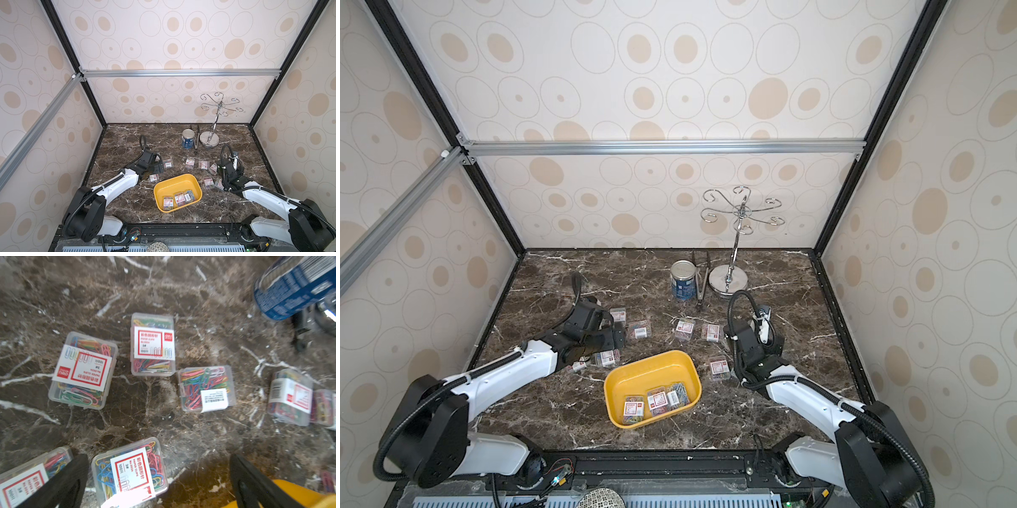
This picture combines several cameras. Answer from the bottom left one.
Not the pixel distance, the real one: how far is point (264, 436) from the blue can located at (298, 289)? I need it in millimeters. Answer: 199mm
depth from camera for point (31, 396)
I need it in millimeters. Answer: 140mm
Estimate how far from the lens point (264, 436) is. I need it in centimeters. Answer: 22.3cm
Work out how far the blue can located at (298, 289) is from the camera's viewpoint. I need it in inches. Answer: 8.1in
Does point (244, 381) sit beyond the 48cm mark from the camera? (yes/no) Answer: no
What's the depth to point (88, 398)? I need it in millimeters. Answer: 139mm
